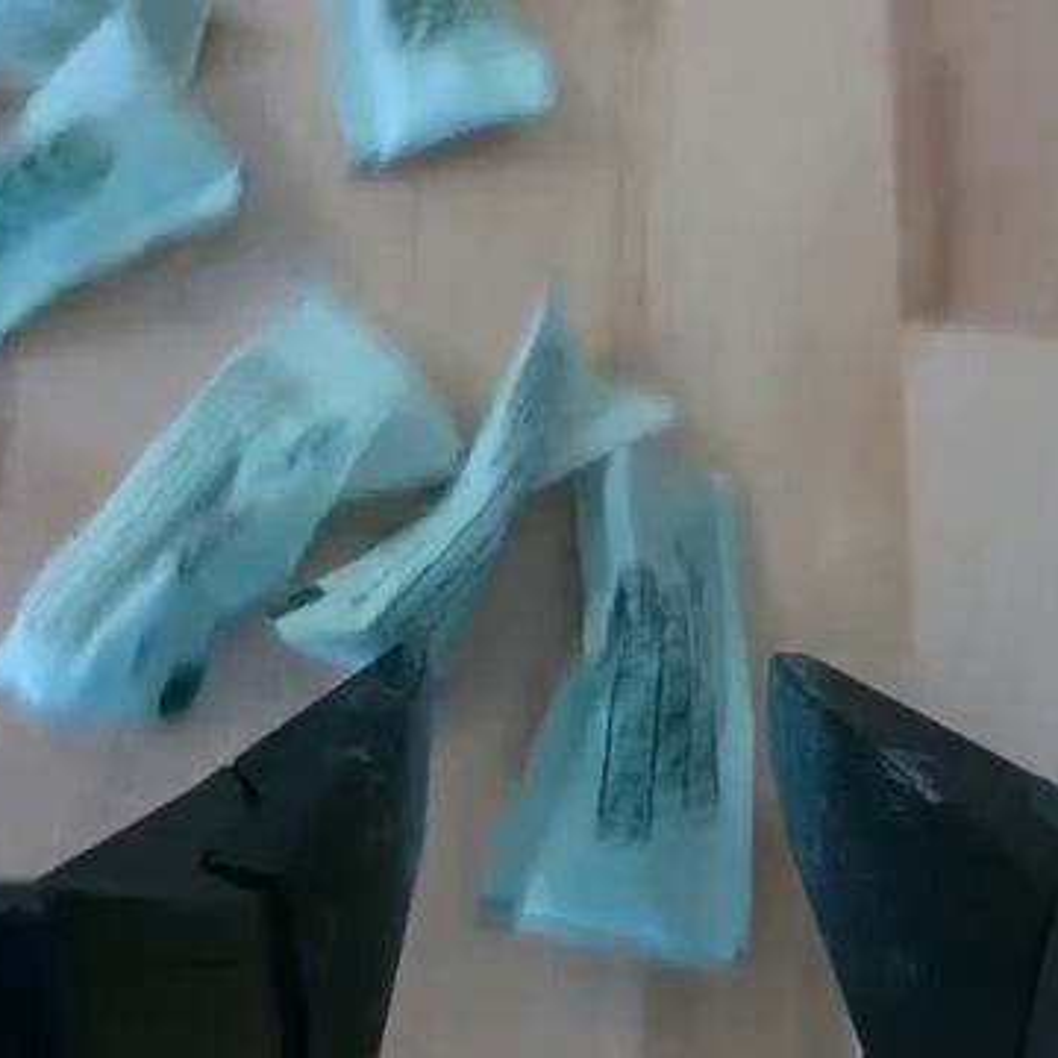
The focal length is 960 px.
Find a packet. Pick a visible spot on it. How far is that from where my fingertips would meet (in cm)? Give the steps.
Where the fingertips would meet: at (616, 704), depth ~ 11.0 cm
Packet: at (621, 871), depth ~ 11.9 cm
Ahead = object depth - fingertip depth = 11.9 - 11.0 = 0.9 cm
Right of the fingertips ~ 0.2 cm
Down from the fingertips ~ 2.3 cm
Straight-line distance = sqrt(ahead**2 + right**2 + down**2) = sqrt(0.9**2 + 0.2**2 + 2.3**2) = 2.5 cm
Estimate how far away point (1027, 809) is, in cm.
7.0
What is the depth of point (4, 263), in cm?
11.8
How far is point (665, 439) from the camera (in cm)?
13.2
